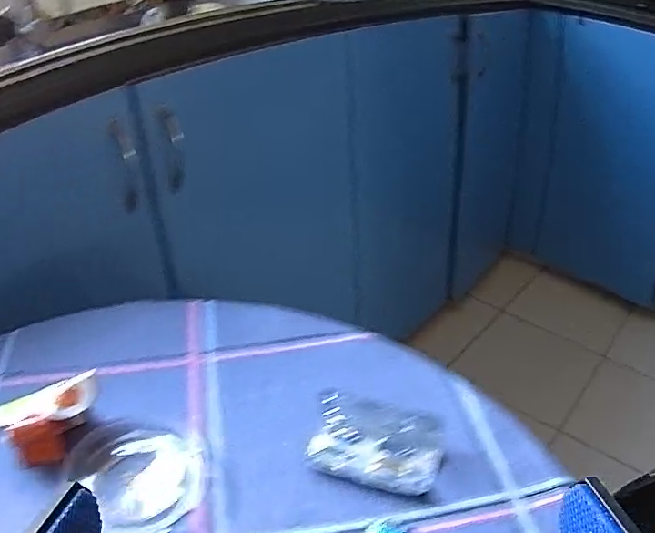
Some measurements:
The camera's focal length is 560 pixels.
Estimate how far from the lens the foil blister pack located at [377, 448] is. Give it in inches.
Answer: 12.3 inches
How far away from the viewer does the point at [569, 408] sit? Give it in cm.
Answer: 112.3 centimeters
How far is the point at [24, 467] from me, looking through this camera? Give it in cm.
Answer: 30.6 centimeters
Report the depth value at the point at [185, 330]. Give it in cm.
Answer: 41.6 centimeters
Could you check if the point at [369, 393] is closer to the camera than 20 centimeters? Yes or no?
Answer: no
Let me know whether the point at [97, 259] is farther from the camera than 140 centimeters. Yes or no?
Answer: no
